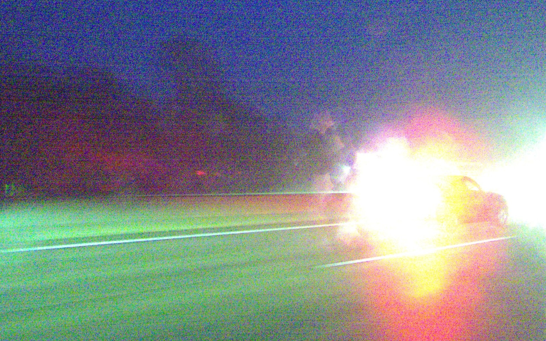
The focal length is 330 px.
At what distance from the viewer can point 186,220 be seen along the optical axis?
9.75m

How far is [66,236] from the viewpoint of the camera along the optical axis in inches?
320

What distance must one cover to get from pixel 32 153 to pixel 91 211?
30263 mm

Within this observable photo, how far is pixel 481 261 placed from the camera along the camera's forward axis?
19.8 feet

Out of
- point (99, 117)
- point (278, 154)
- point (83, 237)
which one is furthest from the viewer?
point (278, 154)

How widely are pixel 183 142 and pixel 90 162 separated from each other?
1069 centimetres

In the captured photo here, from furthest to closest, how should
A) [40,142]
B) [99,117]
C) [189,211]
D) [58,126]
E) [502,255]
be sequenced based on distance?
[99,117] → [58,126] → [40,142] → [189,211] → [502,255]

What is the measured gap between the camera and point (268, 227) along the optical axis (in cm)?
967

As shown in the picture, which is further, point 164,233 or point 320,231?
point 320,231

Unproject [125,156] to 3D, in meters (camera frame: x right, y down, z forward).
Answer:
(-16.43, -1.50, 37.04)

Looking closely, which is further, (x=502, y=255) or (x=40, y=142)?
(x=40, y=142)

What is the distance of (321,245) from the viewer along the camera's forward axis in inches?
286

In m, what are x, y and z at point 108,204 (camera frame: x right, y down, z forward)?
(-4.37, 0.89, 8.86)

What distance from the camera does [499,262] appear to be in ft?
19.4

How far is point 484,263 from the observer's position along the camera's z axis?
19.2 feet

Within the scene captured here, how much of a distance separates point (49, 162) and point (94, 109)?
8129mm

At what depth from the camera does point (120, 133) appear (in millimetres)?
36554

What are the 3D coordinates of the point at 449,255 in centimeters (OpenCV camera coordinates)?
(346, 161, 641)

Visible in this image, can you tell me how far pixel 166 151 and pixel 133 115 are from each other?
16.9 ft

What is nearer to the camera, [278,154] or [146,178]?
[146,178]

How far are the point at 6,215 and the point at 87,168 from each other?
30861mm

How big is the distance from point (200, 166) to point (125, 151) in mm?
8415

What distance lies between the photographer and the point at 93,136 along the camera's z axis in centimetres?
3412
